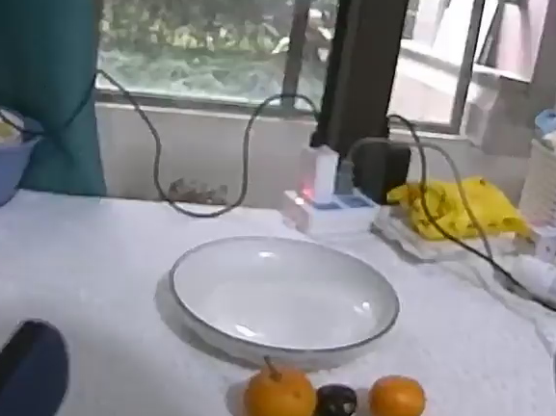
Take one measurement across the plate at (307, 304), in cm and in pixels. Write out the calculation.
Actual span ~ 17.3 cm
Opposite edges: (171, 291), (398, 312)
Apparent span = sqrt((398 - 171)**2 + (312 - 291)**2) = 228 px
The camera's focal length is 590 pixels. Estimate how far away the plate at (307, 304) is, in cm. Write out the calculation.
Depth = focal length * actual span / apparent span = 590 * 17.3 / 228 = 44.8 cm
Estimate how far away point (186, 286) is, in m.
0.439
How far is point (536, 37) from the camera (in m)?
0.850
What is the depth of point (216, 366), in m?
0.382
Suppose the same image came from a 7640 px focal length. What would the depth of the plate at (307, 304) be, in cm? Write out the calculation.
Depth = focal length * actual span / apparent span = 7640 * 17.3 / 228 = 579.7 cm
